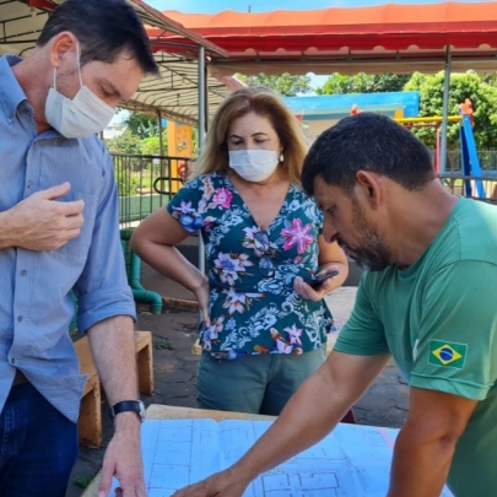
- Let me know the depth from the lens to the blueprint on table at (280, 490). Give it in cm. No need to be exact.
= 208
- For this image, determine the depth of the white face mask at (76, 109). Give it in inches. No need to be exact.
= 78
